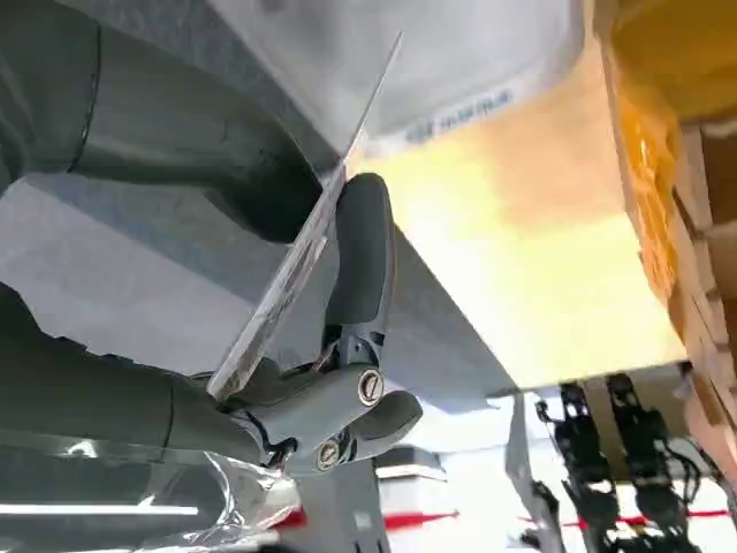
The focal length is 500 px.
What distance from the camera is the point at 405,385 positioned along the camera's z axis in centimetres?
327.9

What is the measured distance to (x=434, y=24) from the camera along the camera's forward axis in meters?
0.151

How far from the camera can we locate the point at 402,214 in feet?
0.898

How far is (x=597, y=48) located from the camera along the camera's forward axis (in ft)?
0.647

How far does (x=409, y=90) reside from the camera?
0.168 metres
